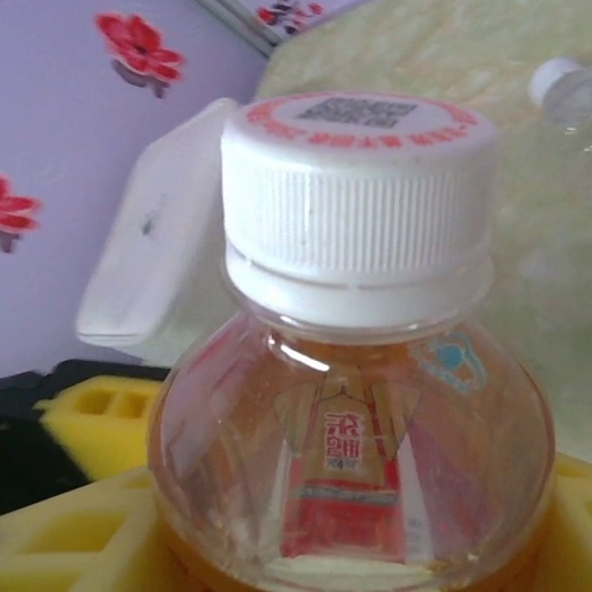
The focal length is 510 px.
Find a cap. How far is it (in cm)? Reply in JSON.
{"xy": [357, 194], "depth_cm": 5.7}
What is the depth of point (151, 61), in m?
0.675
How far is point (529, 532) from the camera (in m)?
0.064
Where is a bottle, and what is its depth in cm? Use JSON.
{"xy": [351, 441], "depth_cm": 6.5}
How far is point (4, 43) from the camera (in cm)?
57.3
